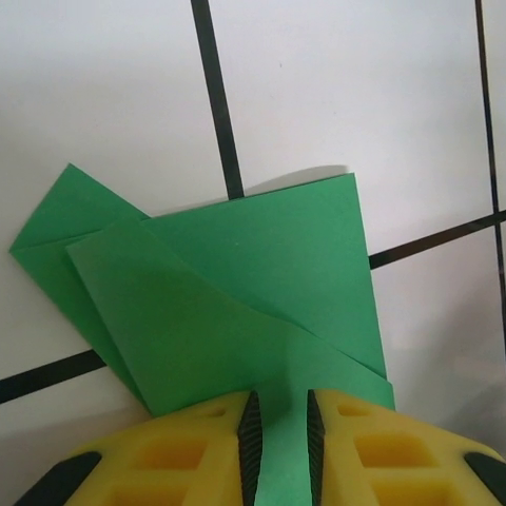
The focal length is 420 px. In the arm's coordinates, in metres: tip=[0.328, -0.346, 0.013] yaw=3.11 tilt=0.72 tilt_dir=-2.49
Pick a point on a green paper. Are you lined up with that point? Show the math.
Green paper: pixel (255, 285)
Going straight down, the gripper lands at: (274, 403)
Error right in the picture ≈ -0.005 m
Error up in the picture ≈ 0.027 m
Picture right, in the arm's axes = (cos(yaw), sin(yaw)) = (cos(3.11), sin(3.11)) = (-1.000, 0.032)
Picture up, in the arm's axes = (-sin(yaw), cos(yaw)) = (-0.032, -1.000)
Move = error right × picture right + error up × picture up = -0.005 × (-1.000, 0.032) + 0.027 × (-0.032, -1.000) = (0.004, -0.027) m
Goal = tip + move = (0.328, -0.346) + (0.004, -0.027) = (0.332, -0.373) m
Length of the move = √(0.004² + (-0.027)²) = 0.027 m
Lined up (within 0.02 m)? 0.027 ≥ 0.02, so no
